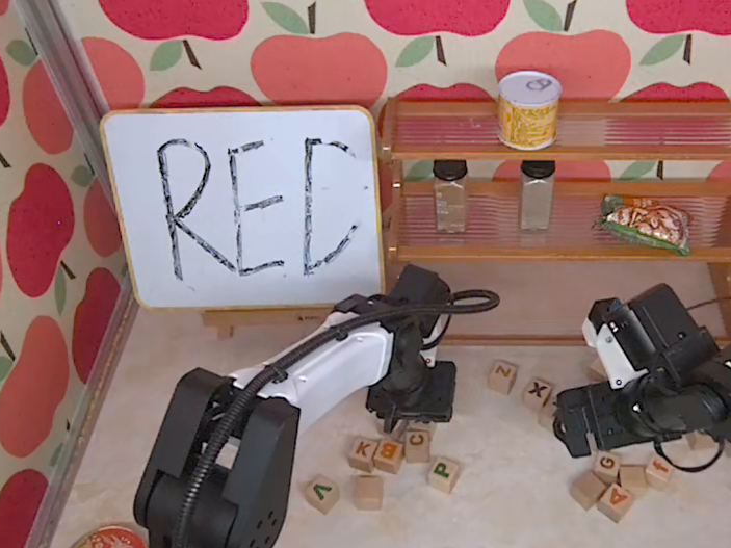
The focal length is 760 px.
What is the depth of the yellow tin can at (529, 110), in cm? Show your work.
Real size ≈ 9.9 cm
Edge pixels: (529, 69), (529, 152)
Size in pixels = 152 - 69 = 83 px
Depth = focal length · real size / size in pixels = 760 · 9.9 / 83 = 90.7 cm
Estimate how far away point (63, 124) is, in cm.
106.3
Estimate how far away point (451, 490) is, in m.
0.941
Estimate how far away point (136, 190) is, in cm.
99.9
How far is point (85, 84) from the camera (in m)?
1.037
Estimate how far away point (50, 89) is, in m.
1.018
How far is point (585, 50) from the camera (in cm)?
103.7
